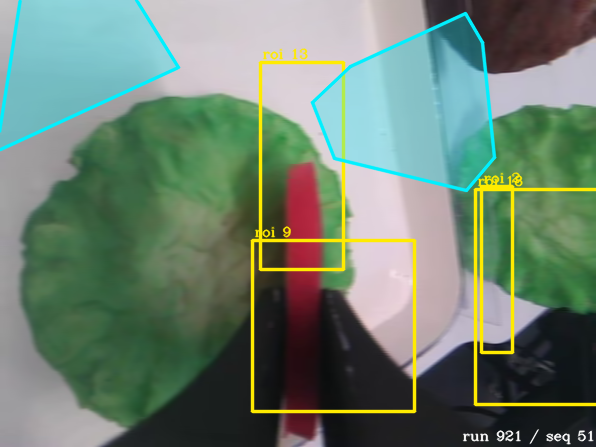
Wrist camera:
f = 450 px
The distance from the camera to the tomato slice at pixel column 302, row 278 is 0.11 meters.
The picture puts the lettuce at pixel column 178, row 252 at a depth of 0.15 meters.
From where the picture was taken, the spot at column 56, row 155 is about 0.15 meters away.
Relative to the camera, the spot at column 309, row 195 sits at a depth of 0.12 meters.
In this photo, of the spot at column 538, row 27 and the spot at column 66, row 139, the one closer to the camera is the spot at column 66, row 139.
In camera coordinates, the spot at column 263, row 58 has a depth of 0.19 meters.
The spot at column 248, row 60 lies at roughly 0.19 meters from the camera.
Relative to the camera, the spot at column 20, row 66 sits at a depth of 0.14 meters.
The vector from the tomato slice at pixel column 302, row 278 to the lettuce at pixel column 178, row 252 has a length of 0.06 meters.
